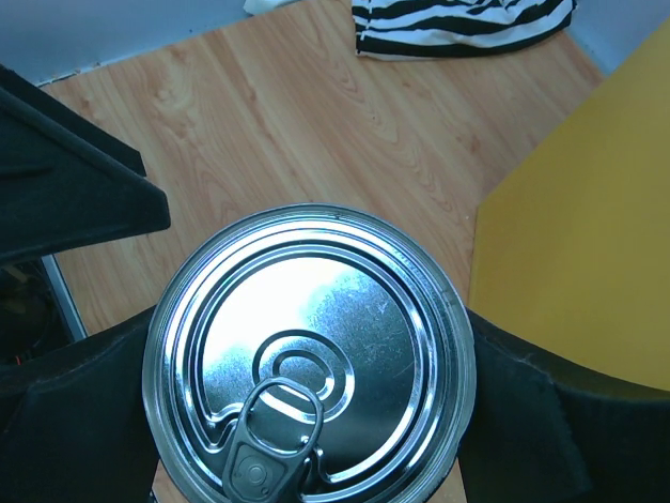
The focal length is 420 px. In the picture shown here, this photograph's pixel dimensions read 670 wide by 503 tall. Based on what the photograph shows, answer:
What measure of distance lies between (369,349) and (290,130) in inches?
16.17

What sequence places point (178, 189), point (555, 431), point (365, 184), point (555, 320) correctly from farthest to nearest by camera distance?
point (365, 184) > point (178, 189) > point (555, 320) > point (555, 431)

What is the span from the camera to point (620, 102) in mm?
259

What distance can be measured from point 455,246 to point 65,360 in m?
0.41

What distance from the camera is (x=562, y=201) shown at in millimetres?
299

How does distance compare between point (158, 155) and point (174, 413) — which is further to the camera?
point (158, 155)

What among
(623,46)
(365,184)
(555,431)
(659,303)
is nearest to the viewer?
(555,431)

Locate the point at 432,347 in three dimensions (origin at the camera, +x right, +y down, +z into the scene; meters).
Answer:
(0.024, 0.024, 0.104)

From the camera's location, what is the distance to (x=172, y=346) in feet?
0.33

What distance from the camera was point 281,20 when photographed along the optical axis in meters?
0.53

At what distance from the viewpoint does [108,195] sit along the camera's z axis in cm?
12.0

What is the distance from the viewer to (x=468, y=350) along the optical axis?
0.10 meters

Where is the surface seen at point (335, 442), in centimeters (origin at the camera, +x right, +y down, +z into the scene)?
(0.0, 4.5, 9.7)

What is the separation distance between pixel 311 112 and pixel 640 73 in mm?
324

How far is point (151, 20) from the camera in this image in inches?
20.45

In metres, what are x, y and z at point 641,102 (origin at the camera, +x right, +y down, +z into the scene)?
(0.178, -0.087, 0.241)

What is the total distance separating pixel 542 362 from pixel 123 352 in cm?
9.3

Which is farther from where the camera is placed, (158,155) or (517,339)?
(158,155)

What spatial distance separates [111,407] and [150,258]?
1.124ft

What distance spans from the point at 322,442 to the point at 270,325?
3.0 cm

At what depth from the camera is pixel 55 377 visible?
0.254 ft

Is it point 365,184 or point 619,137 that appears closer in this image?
point 619,137

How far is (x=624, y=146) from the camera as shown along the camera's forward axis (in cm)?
24.5
